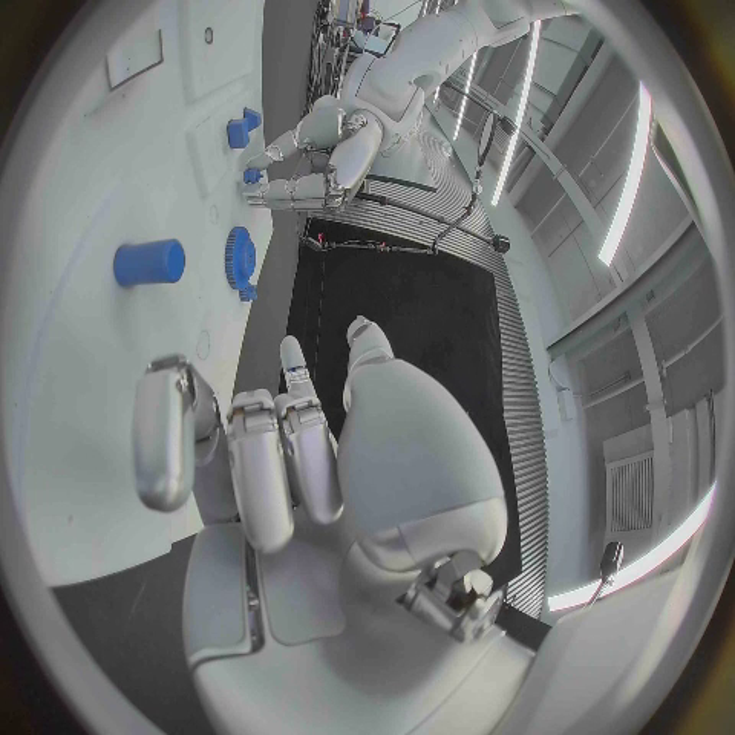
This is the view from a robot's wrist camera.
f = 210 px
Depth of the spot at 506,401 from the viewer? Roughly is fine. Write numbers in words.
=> One hundred twenty-two centimetres
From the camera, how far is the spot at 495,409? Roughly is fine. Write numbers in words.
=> One hundred sixteen centimetres
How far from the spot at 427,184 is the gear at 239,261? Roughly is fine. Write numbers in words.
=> Sixty-seven centimetres
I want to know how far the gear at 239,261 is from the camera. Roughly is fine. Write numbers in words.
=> Twenty centimetres
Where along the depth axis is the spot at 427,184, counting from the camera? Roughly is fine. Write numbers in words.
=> Fifty-nine centimetres
